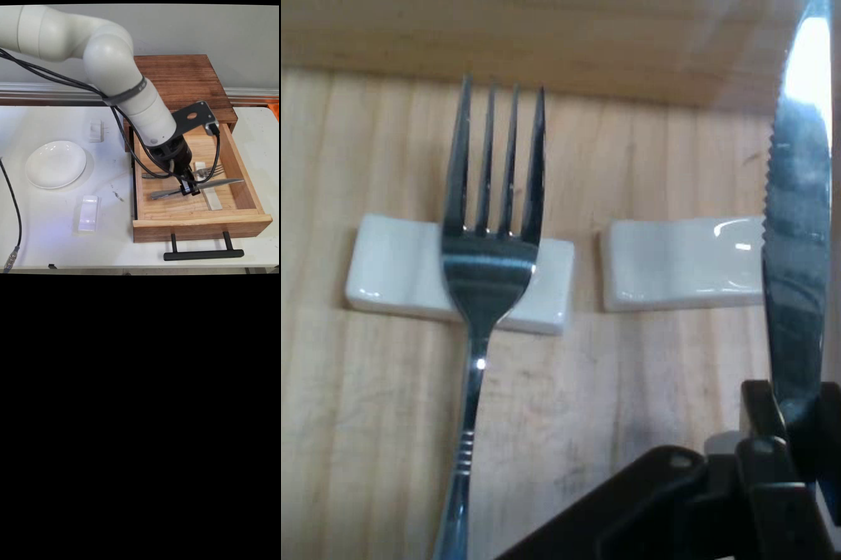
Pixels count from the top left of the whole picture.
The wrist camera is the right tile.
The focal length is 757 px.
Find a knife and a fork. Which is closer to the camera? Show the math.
Knife: at (799, 250), depth ≈ 16.7 cm
Fork: at (492, 277), depth ≈ 25.9 cm
Compare the depths: 16.7 < 25.9
Answer: knife
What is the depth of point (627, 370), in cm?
27.9
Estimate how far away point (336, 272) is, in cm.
27.1
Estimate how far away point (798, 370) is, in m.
0.170
